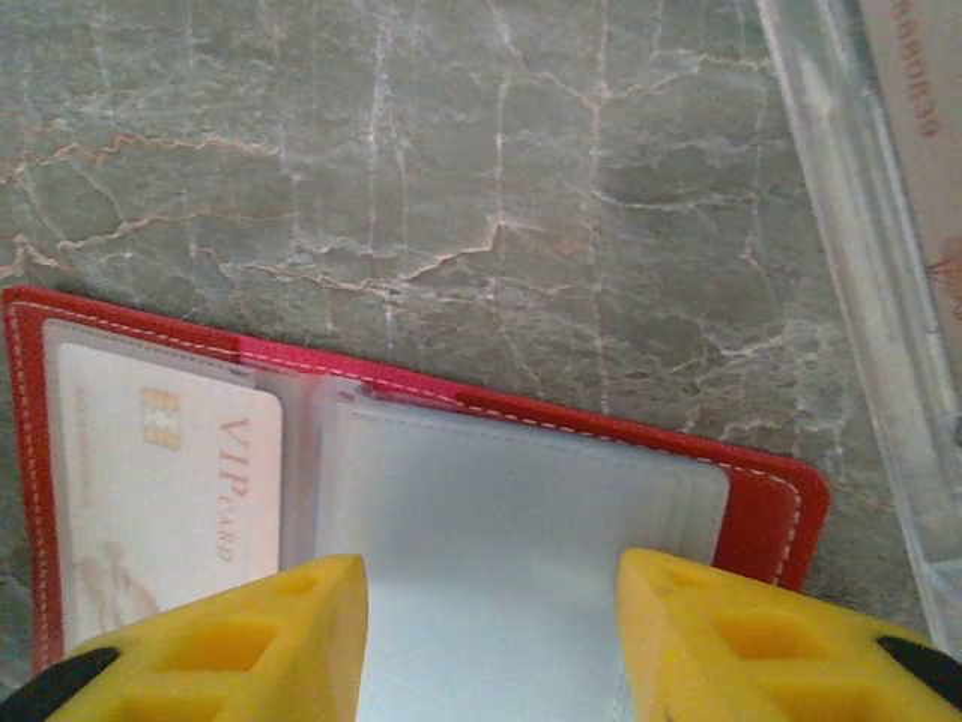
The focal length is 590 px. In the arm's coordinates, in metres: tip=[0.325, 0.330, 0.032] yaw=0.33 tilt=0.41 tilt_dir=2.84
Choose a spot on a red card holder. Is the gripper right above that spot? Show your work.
Red card holder: at (776, 510)
Spot straight below the gripper: (505, 551)
Offset right in the image ≈ 0.042 m
Offset up in the image ≈ 0.013 m
Image right, in the arm's axes = (cos(yaw), sin(yaw)) = (cos(0.33), sin(0.33)) = (0.946, 0.324)
Image up, in the arm's axes = (-sin(yaw), cos(yaw)) = (-0.324, 0.946)
Move = offset right × image right + offset up × image up = 0.042 × (0.946, 0.324) + 0.013 × (-0.324, 0.946) = (0.036, 0.026) m
New position = tip + move = (0.325, 0.330) + (0.036, 0.026) = (0.361, 0.356) m
Distance to move = √(0.036² + 0.026²) = 0.044 m
Lined up (within 0.02 m)? 0.044 ≥ 0.02, so no
